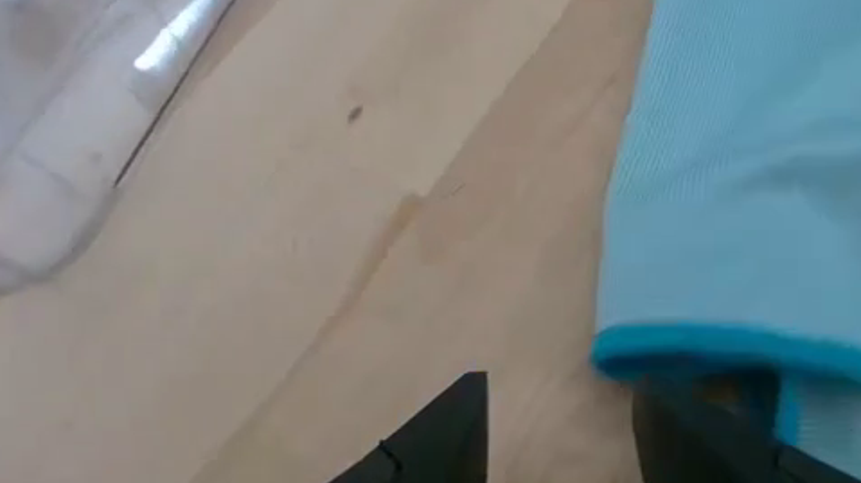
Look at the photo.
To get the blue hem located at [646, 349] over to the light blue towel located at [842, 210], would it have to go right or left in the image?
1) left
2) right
2
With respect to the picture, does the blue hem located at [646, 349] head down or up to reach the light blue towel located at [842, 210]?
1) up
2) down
1
